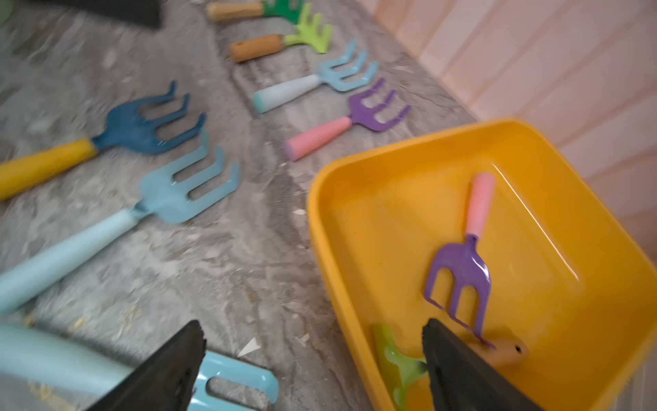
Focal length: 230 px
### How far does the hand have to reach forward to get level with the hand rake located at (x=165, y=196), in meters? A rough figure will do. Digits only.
0.15

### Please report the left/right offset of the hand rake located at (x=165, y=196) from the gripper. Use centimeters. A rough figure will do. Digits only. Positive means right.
-16

